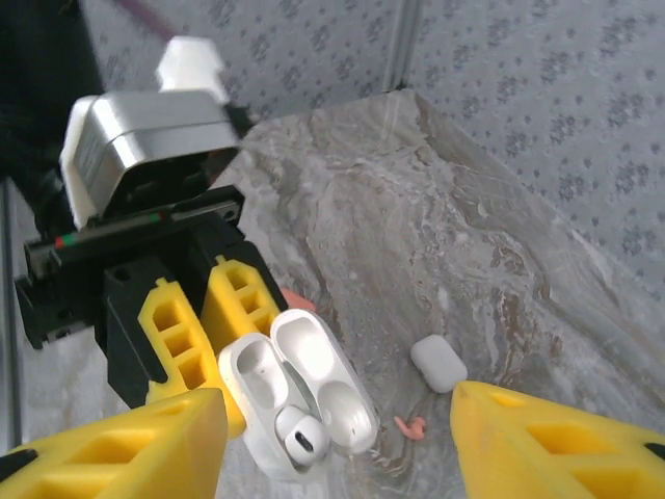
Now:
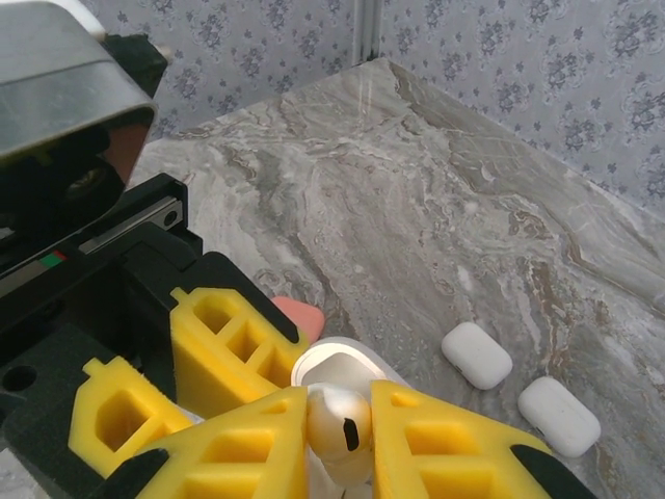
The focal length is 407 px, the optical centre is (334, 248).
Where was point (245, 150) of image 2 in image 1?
[273, 157]
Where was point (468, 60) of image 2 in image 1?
[484, 105]
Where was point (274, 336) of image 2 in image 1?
[271, 305]
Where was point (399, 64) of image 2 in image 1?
[424, 97]
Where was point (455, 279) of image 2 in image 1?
[435, 297]
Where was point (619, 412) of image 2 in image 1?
hidden
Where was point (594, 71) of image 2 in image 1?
[589, 134]
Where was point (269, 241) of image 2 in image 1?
[281, 240]
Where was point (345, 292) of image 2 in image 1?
[338, 294]
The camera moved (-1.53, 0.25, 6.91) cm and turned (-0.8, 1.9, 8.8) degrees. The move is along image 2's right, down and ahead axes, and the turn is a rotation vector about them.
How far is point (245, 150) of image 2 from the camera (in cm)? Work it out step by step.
In image 1: (273, 157)
Lens distortion: small
Corrected for the turn = (273, 157) rotated by (0.8, -1.9, -8.8) degrees = (245, 162)
Shift in y = 162 - 150 = 12 px
Pixels from centre = 162 - 248 = -86 px
Depth = (focal length * move down - pixels from centre * move ahead) / shift = (407 * 0.25 - (-86) * 6.91) / 12 = (101.75 - (-594.26)) / 12 = 696.01 / 12 = 58.0 cm
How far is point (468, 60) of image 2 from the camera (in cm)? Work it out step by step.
In image 1: (484, 105)
Lens distortion: small
Corrected for the turn = (484, 105) rotated by (0.8, -1.9, -8.8) degrees = (446, 80)
Shift in x = 446 - 468 = -22 px
Pixels from centre = 446 - 334 = 112 px
Depth = (focal length * move right - pixels from centre * move ahead) / shift = (407 * (-1.53) - 112 * 6.91) / (-22) = (-622.71 - 773.92) / (-22) = -1396.63 / (-22) = 63.5 cm
